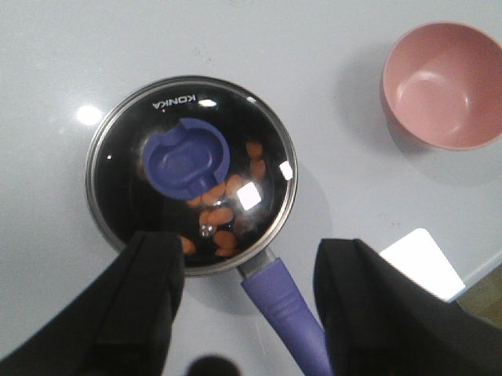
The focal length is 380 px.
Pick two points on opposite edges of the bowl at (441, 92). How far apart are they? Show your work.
True size ≈ 12.4 cm
Edges: (441, 22), (441, 147)
Apparent size = 147 - 22 = 125 px
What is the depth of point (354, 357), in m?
0.076
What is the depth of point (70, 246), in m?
0.385
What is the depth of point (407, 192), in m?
0.408
